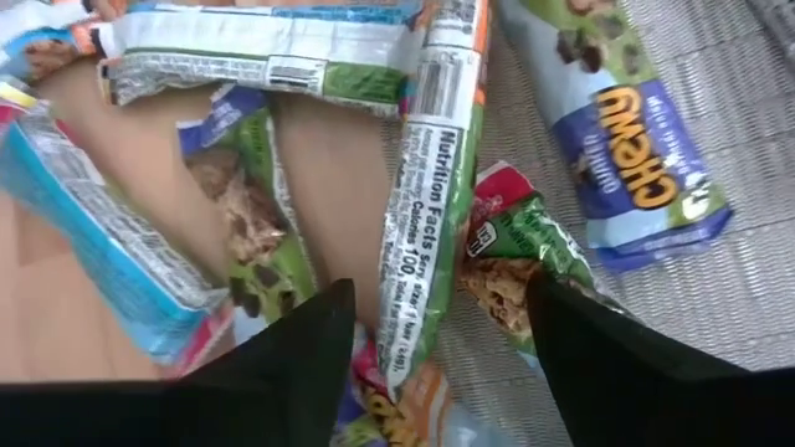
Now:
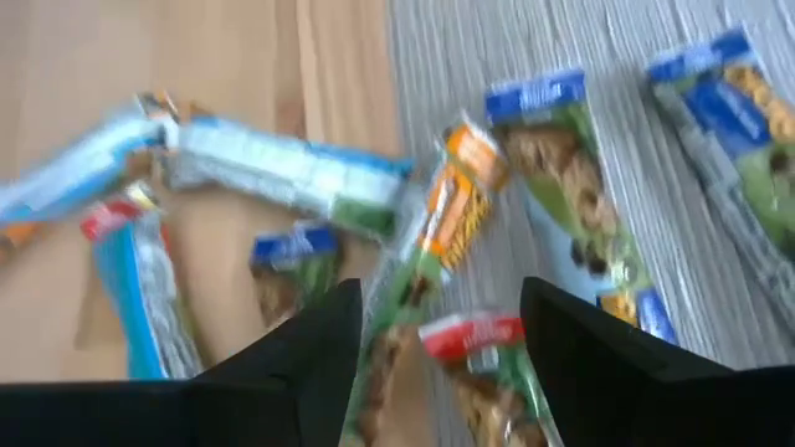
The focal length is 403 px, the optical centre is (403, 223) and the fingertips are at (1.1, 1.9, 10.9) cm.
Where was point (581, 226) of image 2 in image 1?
[567, 11]
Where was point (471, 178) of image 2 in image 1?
out of view
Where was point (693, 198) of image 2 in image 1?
out of view
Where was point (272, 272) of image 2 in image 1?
[204, 151]
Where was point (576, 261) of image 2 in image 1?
[564, 56]
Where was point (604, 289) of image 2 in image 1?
[599, 89]
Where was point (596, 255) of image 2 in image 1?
[587, 42]
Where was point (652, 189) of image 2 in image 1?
out of view
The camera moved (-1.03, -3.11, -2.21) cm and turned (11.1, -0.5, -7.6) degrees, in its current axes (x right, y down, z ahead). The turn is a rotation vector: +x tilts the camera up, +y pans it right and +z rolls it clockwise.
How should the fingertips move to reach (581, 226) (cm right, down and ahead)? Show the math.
Match in image 1: (567, 11)
Lens distortion: small
With the camera's turn undone = (567, 11) rotated by (-11.1, 0.5, 7.6) degrees = (579, 123)
Shift in y = 123 - 226 = -103 px
Pixels from centre = 123 - 223 = -100 px
Depth = (focal length * move down - pixels from centre * move ahead) / shift = (403 * (-3.11) - (-100) * (-2.21)) / (-103) = (-1253.33 - 221) / (-103) = -1474.33 / (-103) = 14.3 cm
Right of the camera = (x - centre x) * depth / focal length = (581 - 403) * 14.3 / 403 = 6.3 cm
Down from the camera = (y - centre y) * depth / focal length = (226 - 223) * 14.3 / 403 = 0.1 cm
From the fingertips = (right, down, depth) - fingertips = (6.3, 0.1, 14.3) - (1.1, 1.9, 10.9) = (5.2, -1.8, 3.4) cm
Between the fingers? no
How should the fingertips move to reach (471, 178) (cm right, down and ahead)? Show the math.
Match in image 1: out of view, so can't triangulate
Depth by eye: about 15.5 cm
Right of the camera = (x - centre x) * depth / focal length = (471 - 403) * 15.5 / 403 = 2.6 cm
Down from the camera = (y - centre y) * depth / focal length = (178 - 223) * 15.5 / 403 = -1.7 cm
From the fingertips = (right, down, depth) - fingertips = (2.6, -1.7, 15.5) - (1.1, 1.9, 10.9) = (1.5, -3.6, 4.6) cm
Between the fingers? no
